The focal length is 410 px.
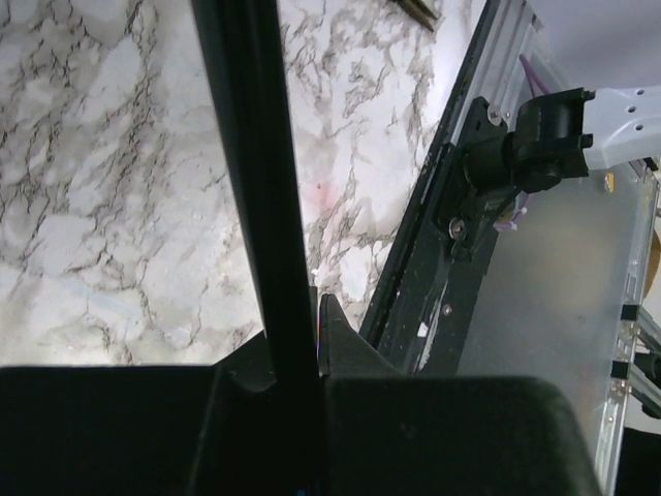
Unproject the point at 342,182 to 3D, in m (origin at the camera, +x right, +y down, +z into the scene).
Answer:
(0.009, -0.071, 0.406)

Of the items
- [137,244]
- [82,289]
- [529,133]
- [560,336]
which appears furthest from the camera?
[560,336]

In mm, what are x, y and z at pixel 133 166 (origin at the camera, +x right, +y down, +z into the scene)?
(-149, -64, 300)

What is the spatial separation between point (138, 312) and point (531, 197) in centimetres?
53.6

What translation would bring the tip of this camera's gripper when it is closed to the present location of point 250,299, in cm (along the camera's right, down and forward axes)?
(-6.4, 2.1, 19.6)

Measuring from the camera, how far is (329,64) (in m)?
0.407

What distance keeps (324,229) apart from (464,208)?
0.645ft

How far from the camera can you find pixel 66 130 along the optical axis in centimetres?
27.8

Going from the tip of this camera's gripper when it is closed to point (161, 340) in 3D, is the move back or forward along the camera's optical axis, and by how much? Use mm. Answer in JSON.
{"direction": "forward", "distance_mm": 155}

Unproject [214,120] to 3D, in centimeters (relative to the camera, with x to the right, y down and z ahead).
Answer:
(-9.9, -11.0, 33.6)

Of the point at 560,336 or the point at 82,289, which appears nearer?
the point at 82,289

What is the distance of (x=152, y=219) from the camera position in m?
0.305

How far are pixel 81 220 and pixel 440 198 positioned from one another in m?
0.364

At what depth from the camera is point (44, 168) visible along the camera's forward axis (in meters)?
0.269

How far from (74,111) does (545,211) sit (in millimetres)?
602

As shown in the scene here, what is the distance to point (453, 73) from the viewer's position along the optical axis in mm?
517

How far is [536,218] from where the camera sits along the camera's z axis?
23.45 inches

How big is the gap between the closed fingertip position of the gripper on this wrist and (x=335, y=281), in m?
0.246

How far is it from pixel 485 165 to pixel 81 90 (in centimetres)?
40.3

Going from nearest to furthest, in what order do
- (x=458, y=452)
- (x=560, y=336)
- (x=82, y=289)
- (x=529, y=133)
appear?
(x=458, y=452)
(x=82, y=289)
(x=529, y=133)
(x=560, y=336)

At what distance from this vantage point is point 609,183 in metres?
0.729

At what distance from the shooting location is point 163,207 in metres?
0.310

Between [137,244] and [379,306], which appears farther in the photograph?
[379,306]

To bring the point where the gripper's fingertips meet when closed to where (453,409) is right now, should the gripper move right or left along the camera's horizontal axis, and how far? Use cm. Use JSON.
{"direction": "right", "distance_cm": 1.6}

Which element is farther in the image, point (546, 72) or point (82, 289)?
point (546, 72)

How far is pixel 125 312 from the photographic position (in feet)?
0.956

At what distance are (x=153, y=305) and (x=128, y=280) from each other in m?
0.025
